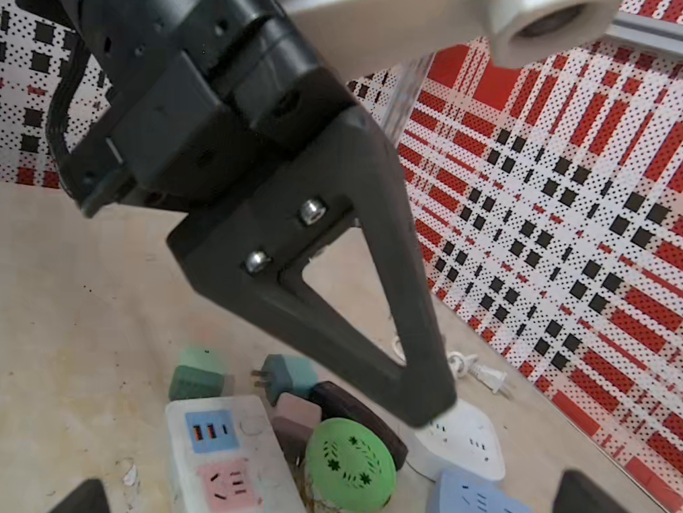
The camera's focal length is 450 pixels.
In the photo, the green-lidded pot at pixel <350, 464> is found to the right of the gripper.
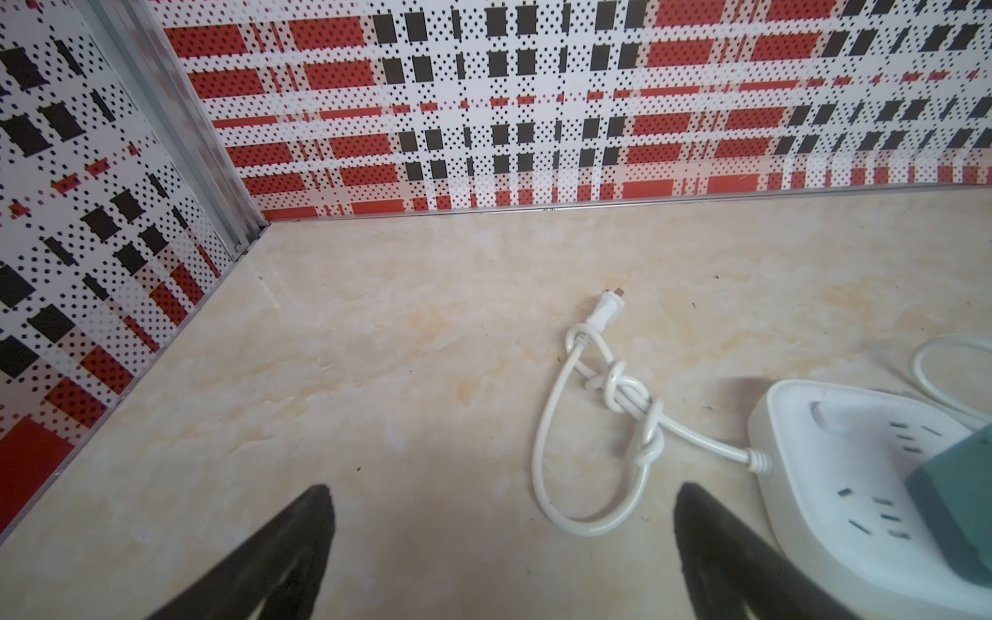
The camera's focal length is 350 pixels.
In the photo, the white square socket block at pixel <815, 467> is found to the right of the gripper.
